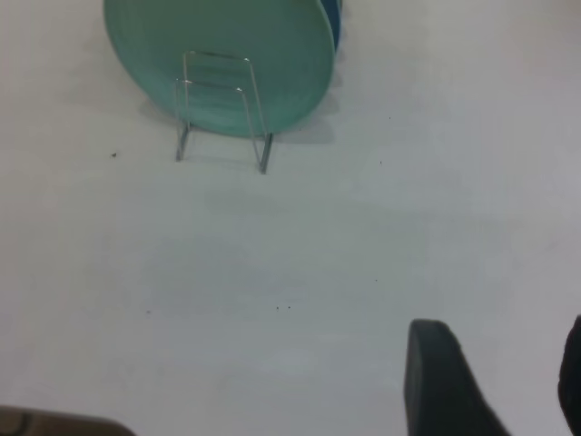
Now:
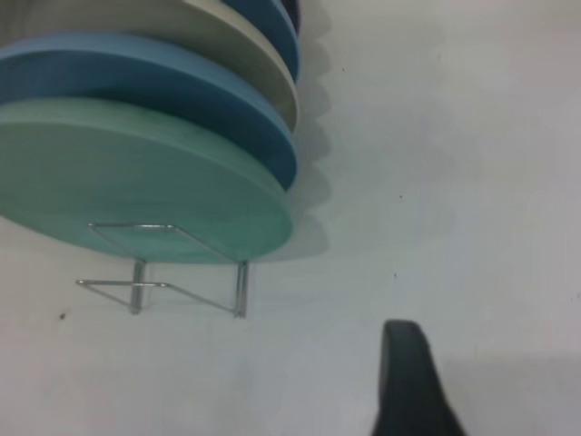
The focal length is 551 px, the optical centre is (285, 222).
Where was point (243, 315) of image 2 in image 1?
[265, 173]
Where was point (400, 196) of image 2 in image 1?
[390, 117]
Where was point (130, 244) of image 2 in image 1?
[189, 103]
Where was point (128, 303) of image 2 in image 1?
[173, 153]
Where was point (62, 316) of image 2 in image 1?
[113, 155]
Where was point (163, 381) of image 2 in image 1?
[194, 207]
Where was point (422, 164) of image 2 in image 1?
[407, 102]
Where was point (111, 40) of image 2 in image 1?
out of view
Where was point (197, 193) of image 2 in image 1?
[276, 35]
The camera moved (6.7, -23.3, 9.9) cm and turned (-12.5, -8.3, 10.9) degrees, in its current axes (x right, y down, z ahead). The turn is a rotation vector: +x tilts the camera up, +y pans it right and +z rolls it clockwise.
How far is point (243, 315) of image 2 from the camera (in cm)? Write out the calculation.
Match in image 1: (265, 173)
Lens distortion: small
With the camera's turn undone = (265, 173) rotated by (12.5, 8.3, -10.9) degrees = (325, 45)
Parallax in y = 45 - 315 = -270 px
Pixels from centre = 45 - 222 = -177 px
Depth = (focal length * move down - pixels from centre * move ahead) / parallax = (551 * (-23.3) - (-177) * 9.9) / (-270) = (-12838.3 - (-1752.3)) / (-270) = -11086 / (-270) = 41.1 cm
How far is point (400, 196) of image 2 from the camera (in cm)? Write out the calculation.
Match in image 1: (390, 117)
Lens distortion: small
With the camera's turn undone = (390, 117) rotated by (12.5, 8.3, -10.9) degrees = (450, -50)
Parallax in y = -50 - 196 = -246 px
Pixels from centre = -50 - 222 = -272 px
Depth = (focal length * move down - pixels from centre * move ahead) / parallax = (551 * (-23.3) - (-272) * 9.9) / (-246) = (-12838.3 - (-2692.8)) / (-246) = -10145.5 / (-246) = 41.2 cm
